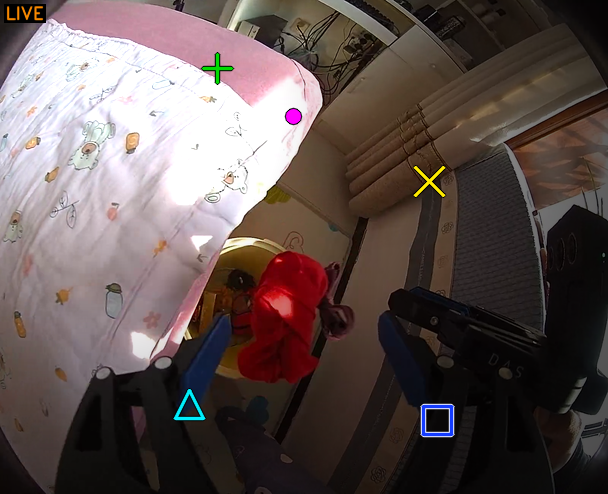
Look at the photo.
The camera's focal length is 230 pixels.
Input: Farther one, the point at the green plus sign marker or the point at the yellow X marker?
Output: the point at the yellow X marker
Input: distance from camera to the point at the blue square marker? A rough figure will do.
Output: about 5 centimetres
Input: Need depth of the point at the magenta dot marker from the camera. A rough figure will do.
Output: about 30 centimetres
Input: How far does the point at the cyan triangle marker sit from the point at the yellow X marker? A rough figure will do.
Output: about 78 centimetres
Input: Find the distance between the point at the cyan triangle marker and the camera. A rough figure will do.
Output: about 6 centimetres
